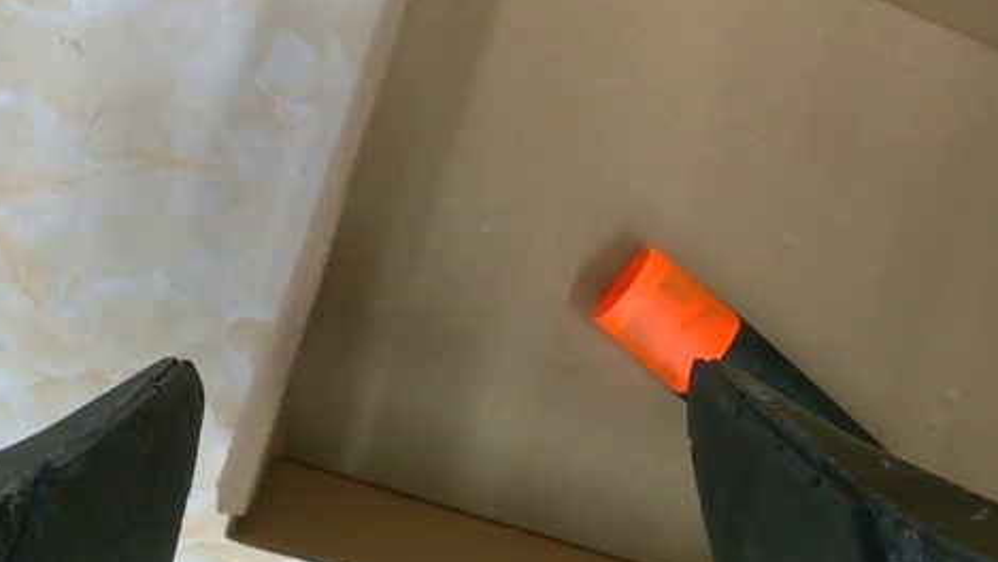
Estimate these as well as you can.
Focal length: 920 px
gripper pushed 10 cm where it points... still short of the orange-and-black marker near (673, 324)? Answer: no
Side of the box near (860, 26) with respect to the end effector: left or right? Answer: right
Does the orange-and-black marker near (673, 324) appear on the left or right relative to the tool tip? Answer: right
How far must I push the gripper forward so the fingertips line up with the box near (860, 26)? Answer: 14.4 cm
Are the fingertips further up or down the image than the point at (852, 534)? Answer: up
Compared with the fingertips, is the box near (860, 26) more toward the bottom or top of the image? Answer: top
